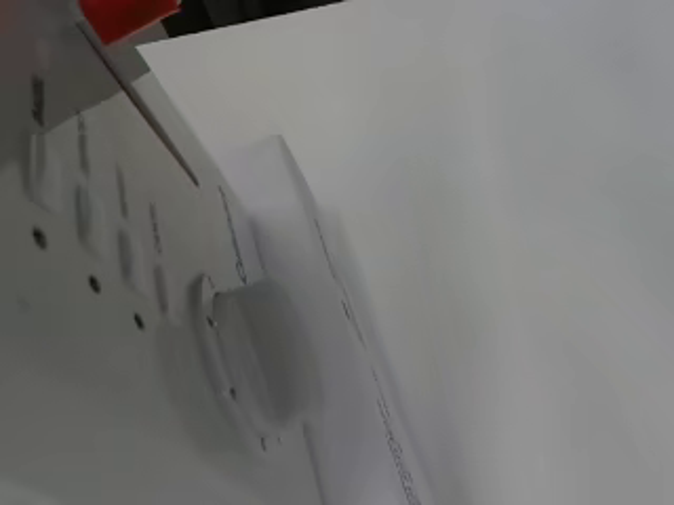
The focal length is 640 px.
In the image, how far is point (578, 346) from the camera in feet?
0.880

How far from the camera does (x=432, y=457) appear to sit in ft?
0.846

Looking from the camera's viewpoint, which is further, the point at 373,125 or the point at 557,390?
the point at 373,125

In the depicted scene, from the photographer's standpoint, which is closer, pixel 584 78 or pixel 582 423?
pixel 582 423

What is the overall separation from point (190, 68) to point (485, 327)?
0.885 feet

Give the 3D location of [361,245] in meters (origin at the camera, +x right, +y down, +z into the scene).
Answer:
(0.011, -0.004, 0.321)

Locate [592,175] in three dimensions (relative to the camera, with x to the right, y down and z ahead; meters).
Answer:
(0.122, -0.037, 0.311)

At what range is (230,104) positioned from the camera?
401 millimetres

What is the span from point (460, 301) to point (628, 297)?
7.0 centimetres

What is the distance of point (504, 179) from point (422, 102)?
0.074 metres

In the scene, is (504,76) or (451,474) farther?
(504,76)

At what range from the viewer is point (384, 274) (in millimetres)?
308

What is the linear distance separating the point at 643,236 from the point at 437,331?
0.333 feet

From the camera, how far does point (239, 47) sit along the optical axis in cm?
42.9

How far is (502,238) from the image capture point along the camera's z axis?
11.97 inches

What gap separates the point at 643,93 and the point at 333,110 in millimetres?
166

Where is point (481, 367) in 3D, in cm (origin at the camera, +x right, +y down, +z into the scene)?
(6.0, 4.9, 27.3)

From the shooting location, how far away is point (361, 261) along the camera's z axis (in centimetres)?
31.6

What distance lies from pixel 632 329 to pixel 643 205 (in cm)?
6.4

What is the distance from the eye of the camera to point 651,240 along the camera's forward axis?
0.286 meters

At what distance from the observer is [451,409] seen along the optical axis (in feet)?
0.874
